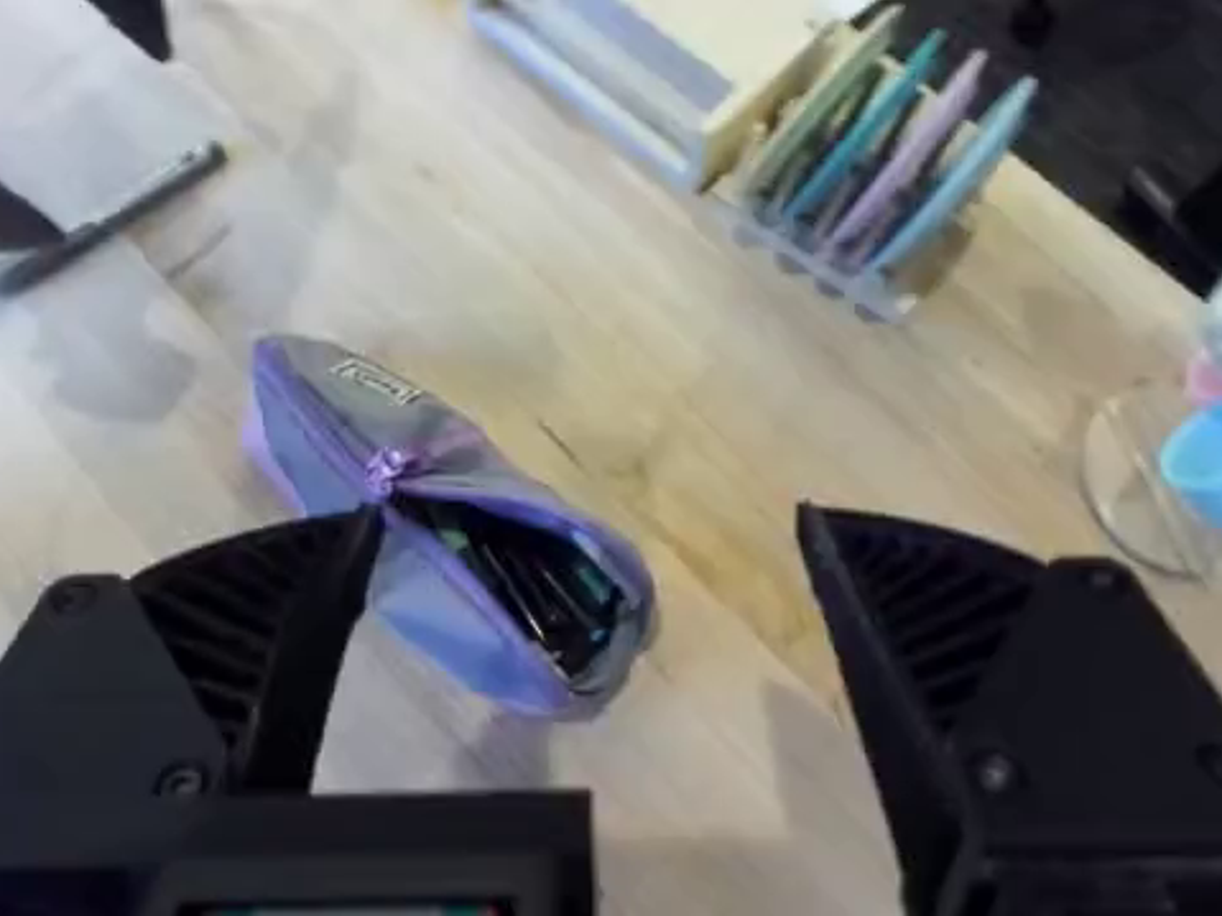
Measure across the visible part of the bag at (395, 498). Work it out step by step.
Physical span ~ 20.7 cm
Edges: (255, 392), (625, 673)
Span in pixels = sqrt((625 - 255)**2 + (673 - 392)**2) = 465 px
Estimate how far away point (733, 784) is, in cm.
42.5
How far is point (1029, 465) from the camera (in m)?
0.481
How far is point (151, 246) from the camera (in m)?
0.509
